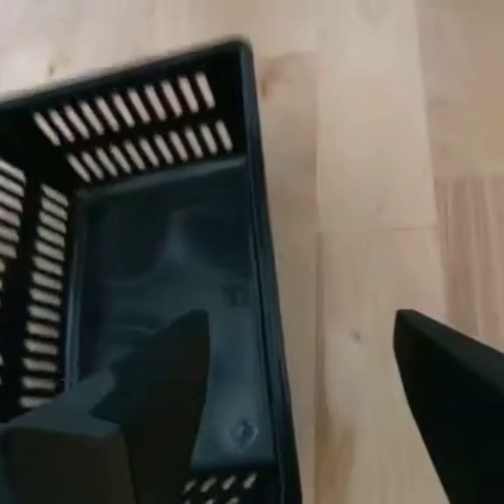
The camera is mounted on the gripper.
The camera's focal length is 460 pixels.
left or right from the fingertips to the black basket at (112, 224):
left
the black basket at (112, 224) ahead of fingertips along the approach axis (cm):
10
